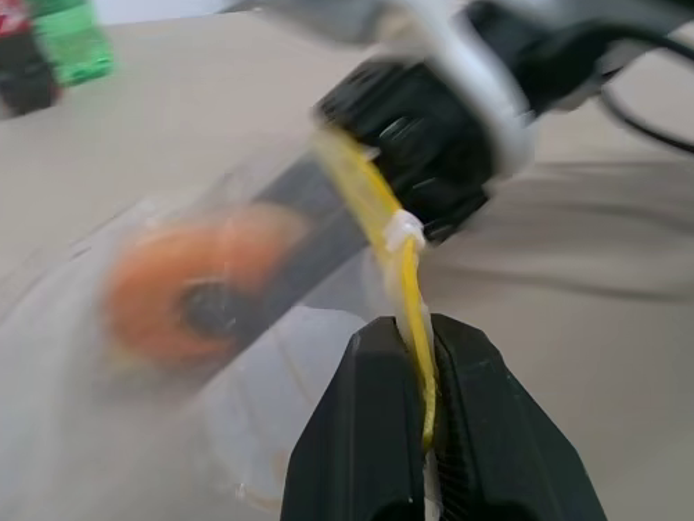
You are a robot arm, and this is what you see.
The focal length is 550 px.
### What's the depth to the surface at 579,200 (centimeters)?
roughly 22.9cm

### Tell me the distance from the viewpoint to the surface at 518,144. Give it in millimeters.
roughly 164mm

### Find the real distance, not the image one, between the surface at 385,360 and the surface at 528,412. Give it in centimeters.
roughly 2.0cm

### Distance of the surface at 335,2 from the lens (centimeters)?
roughly 15.7cm

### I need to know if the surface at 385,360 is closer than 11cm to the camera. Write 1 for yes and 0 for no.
1

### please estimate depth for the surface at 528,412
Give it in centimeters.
roughly 6.7cm

